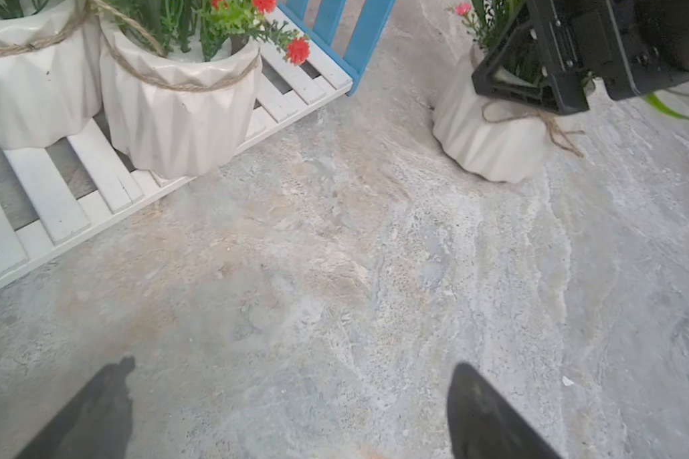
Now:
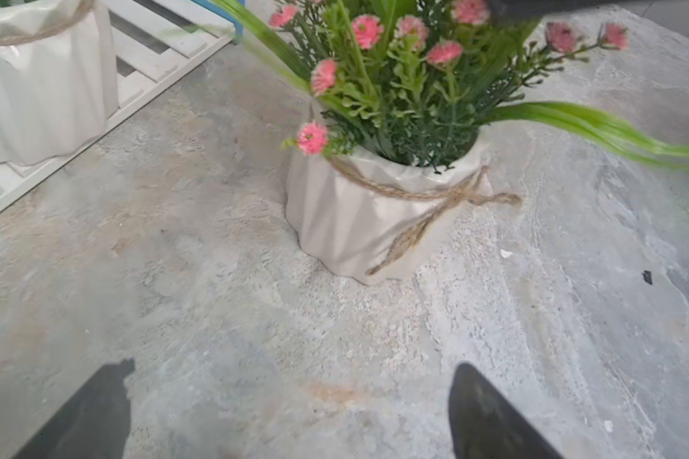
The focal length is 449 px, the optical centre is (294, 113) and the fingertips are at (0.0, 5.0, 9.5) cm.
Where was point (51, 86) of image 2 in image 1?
[207, 127]
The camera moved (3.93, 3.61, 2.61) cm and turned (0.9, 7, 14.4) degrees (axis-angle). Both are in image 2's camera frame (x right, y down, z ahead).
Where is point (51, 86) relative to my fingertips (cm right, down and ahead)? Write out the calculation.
Match in image 1: (207, 127)
Lens distortion: small
Corrected for the turn = (207, 127) rotated by (-0.9, -7, -14.4) degrees = (156, 163)
Disparity in x = 156 - 51 = 105 px
Pixels from centre = 156 - 294 = -138 px
Depth = (focal length * move right - pixels from centre * move ahead) / disparity = (449 * 3.93 - (-138) * 2.61) / 105 = (1764.57 - (-360.18)) / 105 = 2124.75 / 105 = 20.2 cm
Right of the camera = (x - centre x) * depth / focal length = (51 - 294) * 20.2 / 449 = -10.9 cm
Down from the camera = (y - centre y) * depth / focal length = (86 - 113) * 20.2 / 449 = -1.2 cm
From the fingertips = (right, down, depth) - fingertips = (-10.9, -1.2, 20.2) - (0.0, 5.0, 9.5) = (-10.9, -6.2, 10.7) cm
Between the fingers? no
